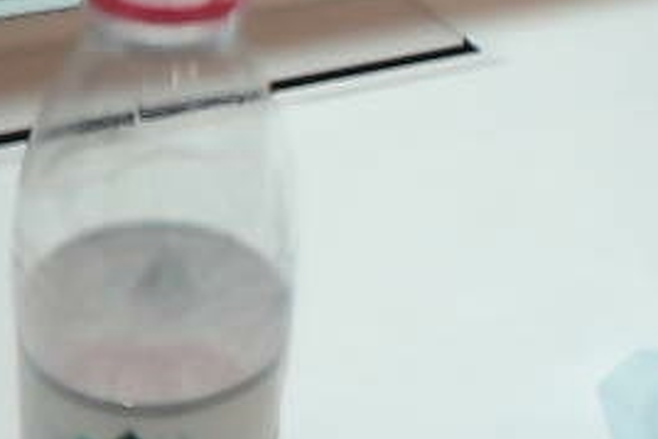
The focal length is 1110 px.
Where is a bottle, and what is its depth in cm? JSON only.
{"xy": [153, 226], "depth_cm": 22.2}
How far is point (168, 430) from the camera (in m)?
0.236
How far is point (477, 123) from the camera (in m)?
0.605
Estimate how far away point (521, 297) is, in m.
0.475
